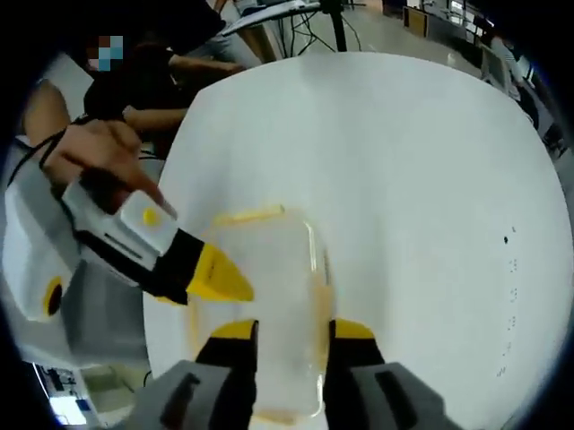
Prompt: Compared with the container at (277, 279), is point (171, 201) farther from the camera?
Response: Yes

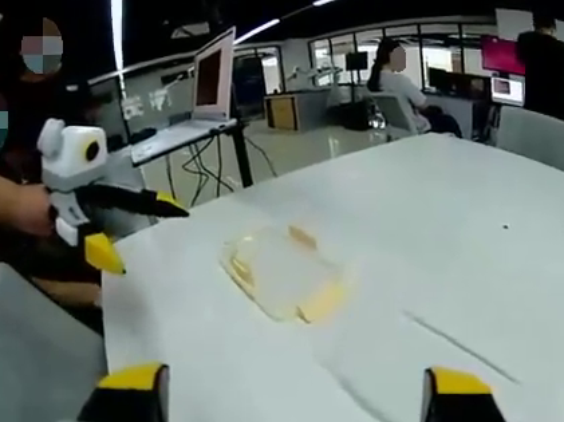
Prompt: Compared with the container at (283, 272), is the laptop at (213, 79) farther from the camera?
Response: Yes

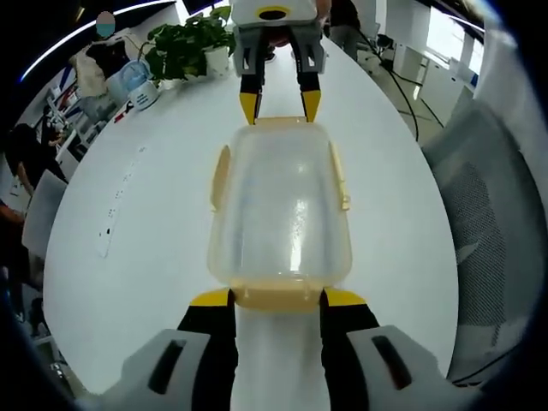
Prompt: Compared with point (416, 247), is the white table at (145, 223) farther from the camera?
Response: Yes

